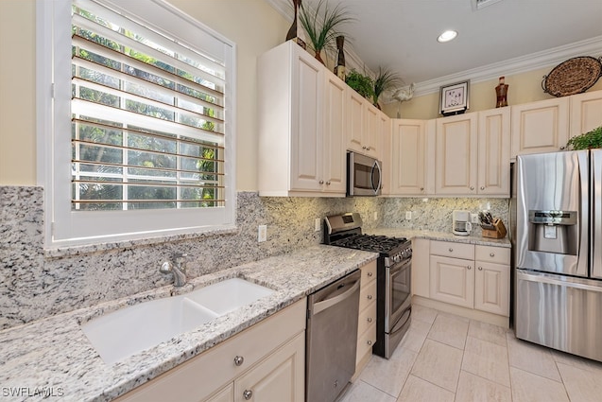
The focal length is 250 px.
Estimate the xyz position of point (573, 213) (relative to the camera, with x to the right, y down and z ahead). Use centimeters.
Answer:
(221, 10, 202)

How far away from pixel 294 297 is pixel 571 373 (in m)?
2.36

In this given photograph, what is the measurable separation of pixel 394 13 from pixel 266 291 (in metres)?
2.43

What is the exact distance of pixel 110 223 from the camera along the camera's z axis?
109 cm

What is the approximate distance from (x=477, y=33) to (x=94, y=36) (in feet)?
9.85

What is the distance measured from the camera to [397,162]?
10.4 feet

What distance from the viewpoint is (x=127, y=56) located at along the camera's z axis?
3.66 ft

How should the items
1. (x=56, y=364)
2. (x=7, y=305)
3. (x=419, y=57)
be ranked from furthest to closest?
(x=419, y=57) > (x=7, y=305) > (x=56, y=364)

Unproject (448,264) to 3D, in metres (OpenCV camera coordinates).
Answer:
(1.68, 0.72, 2.82)

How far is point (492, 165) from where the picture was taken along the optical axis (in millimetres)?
2741

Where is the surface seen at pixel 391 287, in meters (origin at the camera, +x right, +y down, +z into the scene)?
(0.74, 0.70, 2.02)

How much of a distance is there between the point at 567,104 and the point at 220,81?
3155 mm

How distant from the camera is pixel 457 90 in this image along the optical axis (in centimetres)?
311

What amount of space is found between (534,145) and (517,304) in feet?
5.18

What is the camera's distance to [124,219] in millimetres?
1130

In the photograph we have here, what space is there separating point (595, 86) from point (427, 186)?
1.80 m

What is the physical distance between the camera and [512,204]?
2662mm

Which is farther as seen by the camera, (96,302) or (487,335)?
(487,335)

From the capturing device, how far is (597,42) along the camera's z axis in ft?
7.91

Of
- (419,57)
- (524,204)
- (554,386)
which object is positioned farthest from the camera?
(419,57)

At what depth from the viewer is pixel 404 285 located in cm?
228

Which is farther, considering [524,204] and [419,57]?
[419,57]

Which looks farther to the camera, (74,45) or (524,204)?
(524,204)
